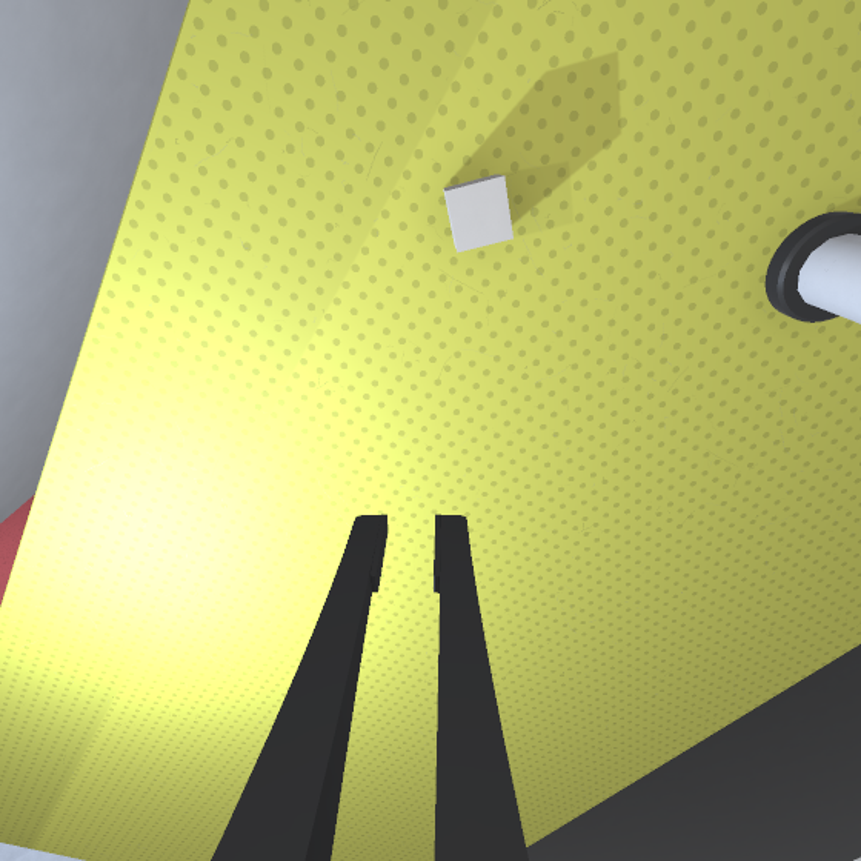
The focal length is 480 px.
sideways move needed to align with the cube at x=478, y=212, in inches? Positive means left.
-1.3
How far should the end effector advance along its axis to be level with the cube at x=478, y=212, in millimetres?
290
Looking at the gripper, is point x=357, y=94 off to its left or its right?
left
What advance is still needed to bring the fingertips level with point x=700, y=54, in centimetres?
33.9
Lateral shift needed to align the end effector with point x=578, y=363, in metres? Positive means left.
-0.139
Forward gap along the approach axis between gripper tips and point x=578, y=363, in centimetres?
34.2
